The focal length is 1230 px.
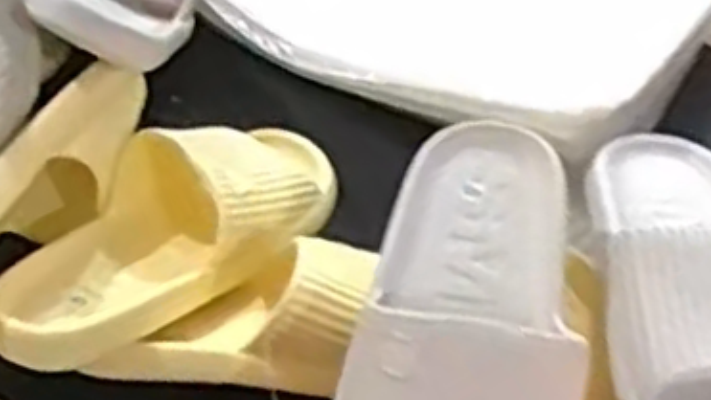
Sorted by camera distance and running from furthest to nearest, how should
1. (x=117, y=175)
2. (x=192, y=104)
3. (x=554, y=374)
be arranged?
1. (x=192, y=104)
2. (x=117, y=175)
3. (x=554, y=374)

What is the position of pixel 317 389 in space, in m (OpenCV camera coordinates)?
(-0.021, 0.101, 0.657)

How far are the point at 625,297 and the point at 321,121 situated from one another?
337 millimetres

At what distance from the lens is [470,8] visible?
105.6cm

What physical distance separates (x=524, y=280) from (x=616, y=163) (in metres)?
0.161

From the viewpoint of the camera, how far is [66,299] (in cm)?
69.2

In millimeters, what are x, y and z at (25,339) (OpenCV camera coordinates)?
(-179, 76, 655)

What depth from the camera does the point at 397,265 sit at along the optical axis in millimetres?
641

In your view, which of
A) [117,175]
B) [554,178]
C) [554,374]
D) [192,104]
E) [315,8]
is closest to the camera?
[554,374]

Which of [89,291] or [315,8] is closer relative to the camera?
[89,291]

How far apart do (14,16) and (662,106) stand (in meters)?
0.472

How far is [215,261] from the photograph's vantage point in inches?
28.48

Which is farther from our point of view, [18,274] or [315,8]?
[315,8]

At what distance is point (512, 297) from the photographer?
641mm

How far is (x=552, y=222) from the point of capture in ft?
2.151

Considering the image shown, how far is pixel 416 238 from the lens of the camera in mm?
654

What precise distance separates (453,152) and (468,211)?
0.040 m

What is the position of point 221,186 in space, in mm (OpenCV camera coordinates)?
(-80, -8, 727)

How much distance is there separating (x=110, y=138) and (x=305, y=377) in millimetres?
198

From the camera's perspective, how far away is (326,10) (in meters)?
1.038

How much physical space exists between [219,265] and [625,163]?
0.839ft

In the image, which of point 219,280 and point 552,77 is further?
point 552,77

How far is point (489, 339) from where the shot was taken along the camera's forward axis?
22.31 inches
